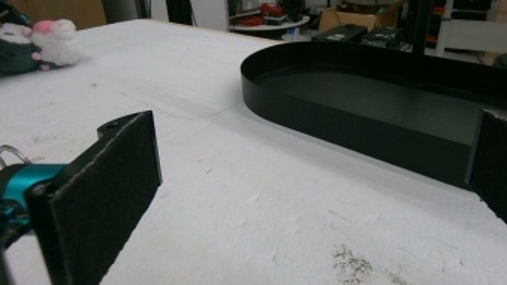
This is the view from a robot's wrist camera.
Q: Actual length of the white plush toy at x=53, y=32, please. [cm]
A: 5.6
